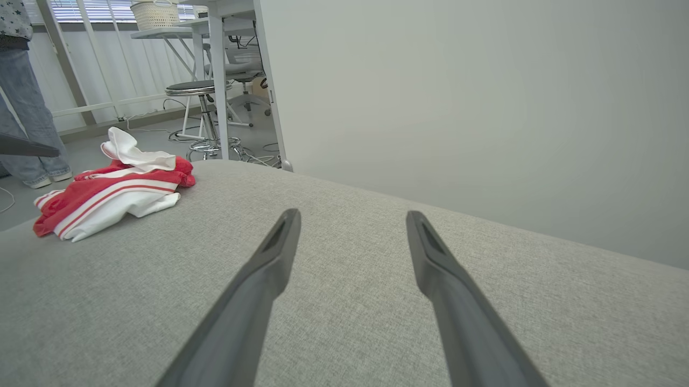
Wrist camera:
Could you work out the distance between the surface at (552, 278) and the surface at (399, 285)? -> approx. 0.133 meters
Tell me whether the surface at (90, 213) is closer to the camera than the surface at (399, 285). -> no
Checking: how far is the surface at (184, 130) from my camera right now? -> approx. 2.091 meters
Tell me the distance from the viewpoint to the surface at (287, 363). -> approx. 0.166 meters
Say the depth of the surface at (337, 317). -> approx. 0.192 meters
The surface at (552, 278) — depth? -> approx. 0.221 meters
Work out how far the surface at (90, 213) is from the surface at (604, 163). -> approx. 0.695 meters
